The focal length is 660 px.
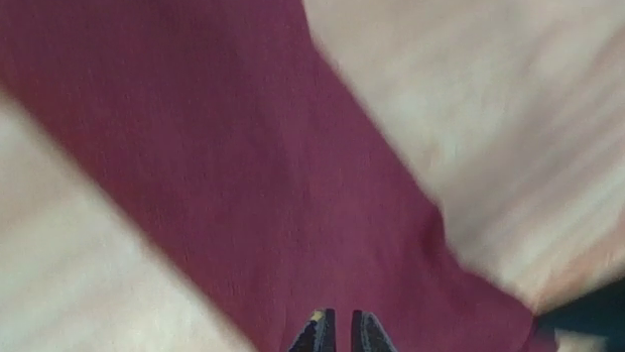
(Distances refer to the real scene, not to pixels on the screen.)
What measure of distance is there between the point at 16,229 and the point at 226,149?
7.0 cm

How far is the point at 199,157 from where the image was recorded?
0.22 m

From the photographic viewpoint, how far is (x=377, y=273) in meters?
0.26

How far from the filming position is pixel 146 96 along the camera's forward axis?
212 millimetres

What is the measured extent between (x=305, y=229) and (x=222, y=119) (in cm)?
5.3

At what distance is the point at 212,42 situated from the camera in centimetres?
21.8

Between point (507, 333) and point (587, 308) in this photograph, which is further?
point (507, 333)

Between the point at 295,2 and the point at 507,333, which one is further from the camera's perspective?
the point at 507,333

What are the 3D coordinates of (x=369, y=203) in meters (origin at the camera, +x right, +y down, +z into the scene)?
(0.023, 0.011, 0.259)

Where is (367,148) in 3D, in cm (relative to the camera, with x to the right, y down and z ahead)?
(2.1, -1.0, 25.5)

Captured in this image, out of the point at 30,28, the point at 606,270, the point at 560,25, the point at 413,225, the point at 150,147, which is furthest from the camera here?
the point at 606,270

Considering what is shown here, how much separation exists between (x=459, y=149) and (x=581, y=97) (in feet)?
0.25

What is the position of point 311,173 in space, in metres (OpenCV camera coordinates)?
(0.000, 0.000, 0.245)

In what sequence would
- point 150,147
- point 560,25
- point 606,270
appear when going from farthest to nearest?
1. point 606,270
2. point 560,25
3. point 150,147

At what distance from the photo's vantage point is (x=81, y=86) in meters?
0.20

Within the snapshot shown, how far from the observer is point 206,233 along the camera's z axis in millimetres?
229

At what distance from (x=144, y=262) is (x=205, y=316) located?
31mm

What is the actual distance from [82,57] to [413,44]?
121 millimetres

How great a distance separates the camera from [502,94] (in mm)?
282

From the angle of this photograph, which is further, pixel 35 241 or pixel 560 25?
pixel 560 25

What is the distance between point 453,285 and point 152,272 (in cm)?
13.1

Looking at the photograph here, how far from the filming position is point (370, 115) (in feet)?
0.83

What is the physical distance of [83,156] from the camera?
0.21 meters
